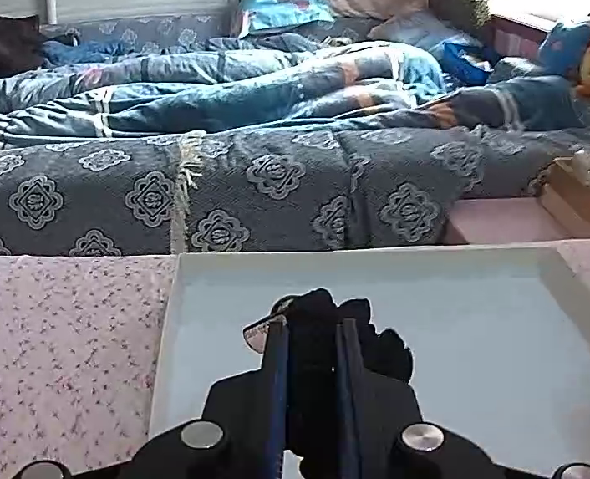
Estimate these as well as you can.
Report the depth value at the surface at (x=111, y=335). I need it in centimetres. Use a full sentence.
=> The surface at (x=111, y=335) is at a depth of 36.4 centimetres.
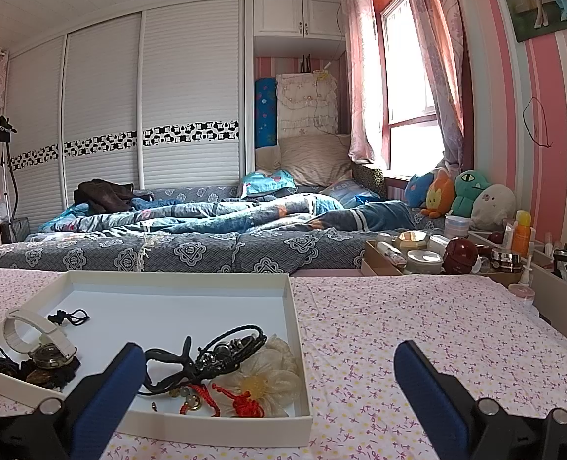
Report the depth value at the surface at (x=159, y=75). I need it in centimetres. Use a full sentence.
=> The surface at (x=159, y=75) is at a depth of 238.4 centimetres.
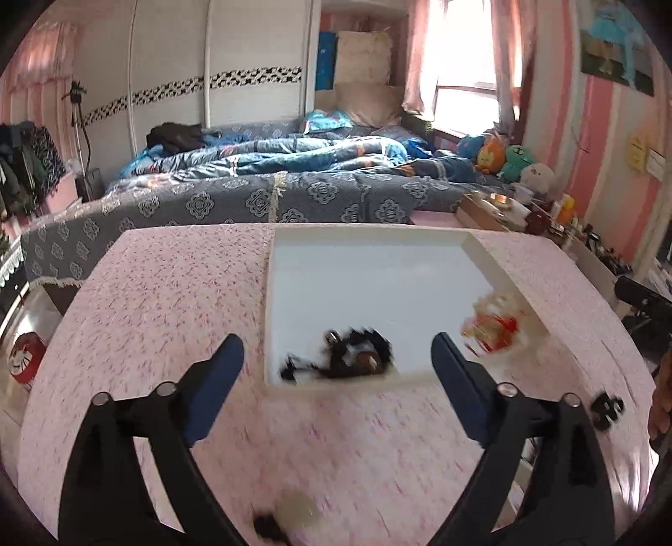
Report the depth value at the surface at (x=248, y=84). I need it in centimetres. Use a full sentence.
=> The surface at (x=248, y=84) is at a depth of 191.5 centimetres.
